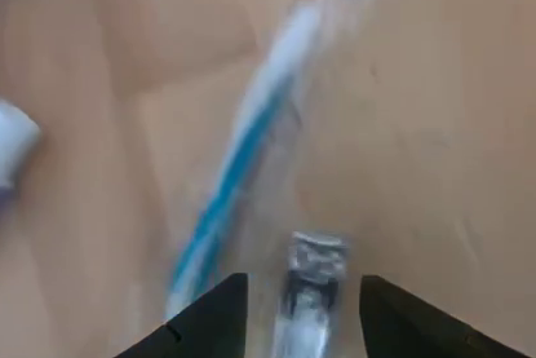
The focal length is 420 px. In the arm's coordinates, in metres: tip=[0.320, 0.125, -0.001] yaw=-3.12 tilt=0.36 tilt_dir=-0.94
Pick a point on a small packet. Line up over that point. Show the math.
Small packet: pixel (302, 305)
Where the gripper would land: (318, 278)
Offset right in the picture: about -0.005 m
Offset up in the picture: about -0.008 m
Picture right, in the arm's axes = (cos(yaw), sin(yaw)) = (cos(-3.12), sin(-3.12)) = (-1.000, -0.022)
Picture up, in the arm's axes = (-sin(yaw), cos(yaw)) = (0.022, -1.000)
Move = offset right * picture right + offset up * picture up = -0.005 * (-1.000, -0.022) + (-0.008) * (0.022, -1.000) = (0.005, 0.008) m
New position = tip + move = (0.320, 0.125) + (0.005, 0.008) = (0.325, 0.133) m
Length of the move = sqrt(0.005^2 + 0.008^2) = 0.009 m
Lined up before the move (within 0.02 m)? 0.009 < 0.02, so yes
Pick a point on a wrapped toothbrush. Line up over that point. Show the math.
Wrapped toothbrush: pixel (238, 164)
Where the gripper would land: (318, 278)
Offset right in the picture: about -0.023 m
Offset up in the picture: about 0.034 m
Picture right, in the arm's axes = (cos(yaw), sin(yaw)) = (cos(-3.12), sin(-3.12)) = (-1.000, -0.022)
Picture up, in the arm's axes = (-sin(yaw), cos(yaw)) = (0.022, -1.000)
Move = offset right * picture right + offset up * picture up = -0.023 * (-1.000, -0.022) + 0.034 * (0.022, -1.000) = (0.024, -0.033) m
New position = tip + move = (0.320, 0.125) + (0.024, -0.033) = (0.344, 0.092) m
Length of the move = sqrt(0.024^2 + (-0.033)^2) = 0.041 m
Lined up before the move (within 0.02 m)? 0.041 >= 0.02, so no
